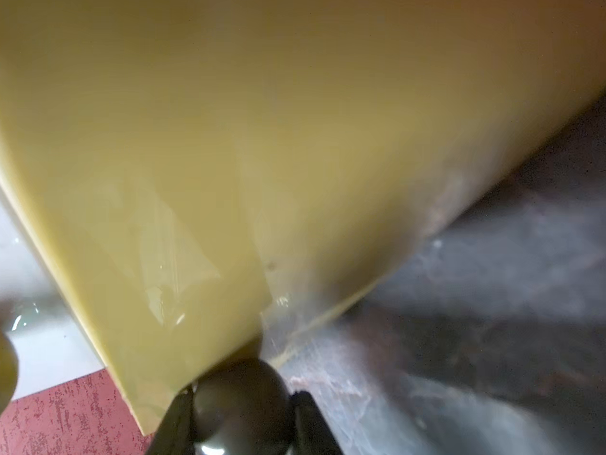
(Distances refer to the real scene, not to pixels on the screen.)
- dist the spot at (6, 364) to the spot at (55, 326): 2.2 cm.
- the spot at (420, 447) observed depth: 9.0 cm.
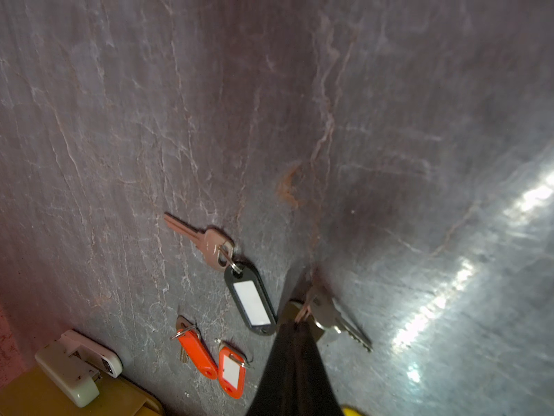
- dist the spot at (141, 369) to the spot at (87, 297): 9.1 cm.
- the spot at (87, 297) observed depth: 26.2 cm.
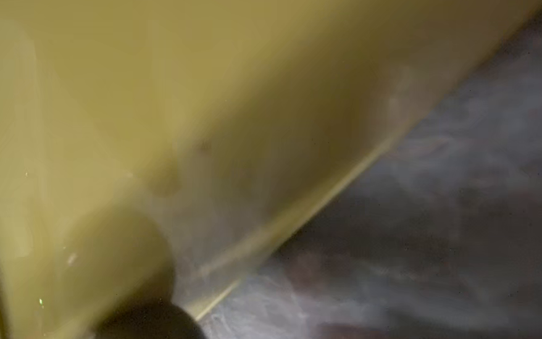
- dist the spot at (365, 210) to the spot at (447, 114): 2.2 cm.
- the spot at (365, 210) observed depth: 8.5 cm.
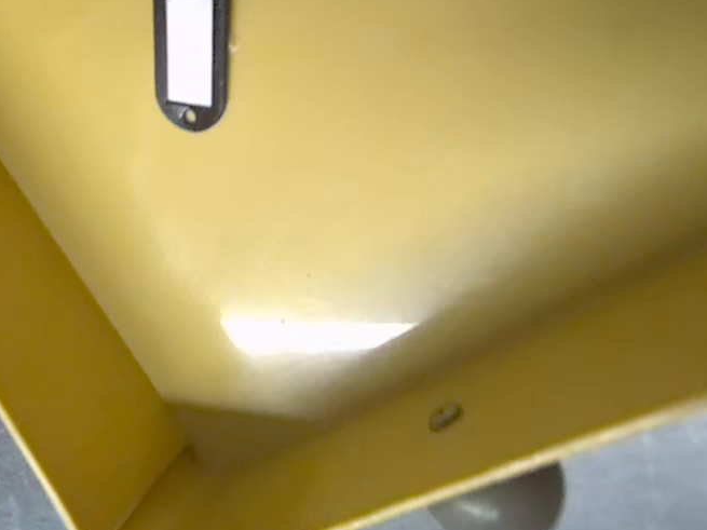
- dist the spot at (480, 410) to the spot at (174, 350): 10.4 cm.
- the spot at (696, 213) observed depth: 18.1 cm.
